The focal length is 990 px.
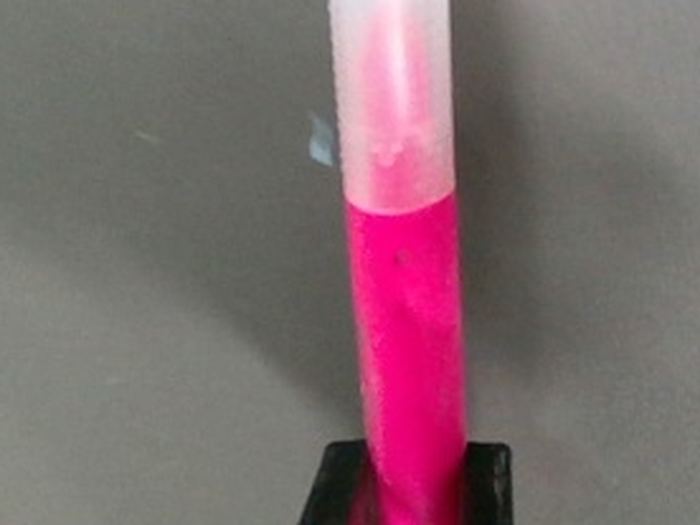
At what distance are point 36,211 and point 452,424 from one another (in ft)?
0.32

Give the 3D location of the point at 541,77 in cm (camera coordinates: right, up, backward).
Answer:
(2.9, 2.8, -14.7)

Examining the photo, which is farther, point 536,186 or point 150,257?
point 150,257

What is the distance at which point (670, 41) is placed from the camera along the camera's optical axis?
0.450 ft

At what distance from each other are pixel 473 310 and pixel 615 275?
1.04 inches

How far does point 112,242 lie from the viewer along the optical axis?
19.4 centimetres

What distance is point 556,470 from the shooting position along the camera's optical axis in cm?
18.1

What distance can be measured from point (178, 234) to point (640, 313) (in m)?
0.09

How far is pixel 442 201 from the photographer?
13.0cm

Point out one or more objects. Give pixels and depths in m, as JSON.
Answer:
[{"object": "pink marker", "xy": [394, 318], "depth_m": 0.136}]

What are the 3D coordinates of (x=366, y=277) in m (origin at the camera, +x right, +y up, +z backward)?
(0.003, -0.002, -0.136)

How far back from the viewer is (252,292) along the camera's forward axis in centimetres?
18.7

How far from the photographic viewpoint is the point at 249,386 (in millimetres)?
199

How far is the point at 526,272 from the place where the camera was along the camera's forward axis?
164 mm

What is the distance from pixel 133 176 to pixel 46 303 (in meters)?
0.04

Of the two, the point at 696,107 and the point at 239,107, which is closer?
the point at 696,107

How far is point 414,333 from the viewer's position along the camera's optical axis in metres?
0.14
